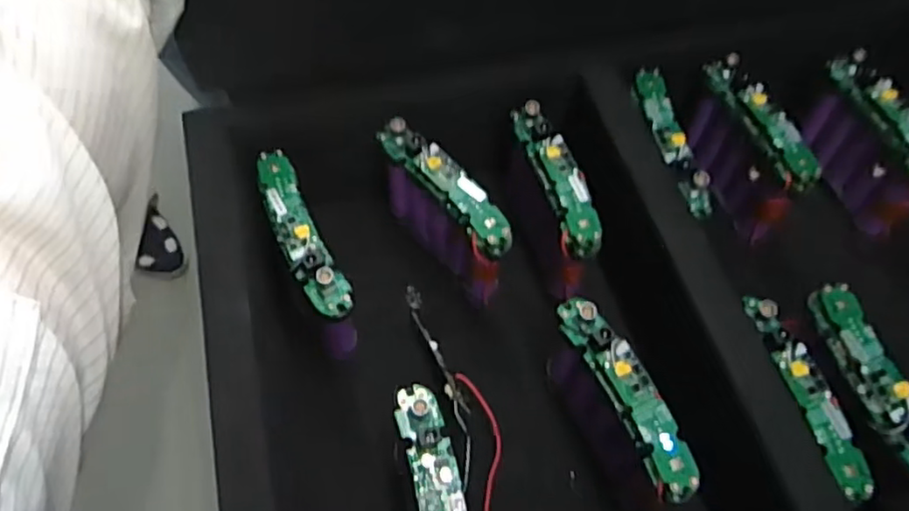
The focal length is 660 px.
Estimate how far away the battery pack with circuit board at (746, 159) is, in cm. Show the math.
Endpoints: (702, 68), (791, 200)
Real size ≈ 11.7 cm
Apparent size = √((791 - 702)² + (200 - 68)²) = 159 px
Depth = focal length · real size / apparent size = 660 · 11.7 / 159 = 48.6 cm
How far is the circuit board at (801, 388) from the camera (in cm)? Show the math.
Endpoints: (760, 297), (868, 502)
Real size ≈ 12.4 cm
Apparent size = √((868 - 760)² + (502 - 297)²) = 232 px
Depth = focal length · real size / apparent size = 660 · 12.4 / 232 = 35.3 cm
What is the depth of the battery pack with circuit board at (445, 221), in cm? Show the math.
Endpoints: (377, 134), (500, 264)
Real size ≈ 12.3 cm
Apparent size = √((500 - 377)² + (264 - 134)²) = 179 px
Depth = focal length · real size / apparent size = 660 · 12.3 / 179 = 45.4 cm
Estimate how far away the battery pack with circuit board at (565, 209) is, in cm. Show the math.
Endpoints: (514, 107), (578, 291)
Real size ≈ 13.4 cm
Apparent size = √((578 - 514)² + (291 - 107)²) = 195 px
Depth = focal length · real size / apparent size = 660 · 13.4 / 195 = 45.4 cm
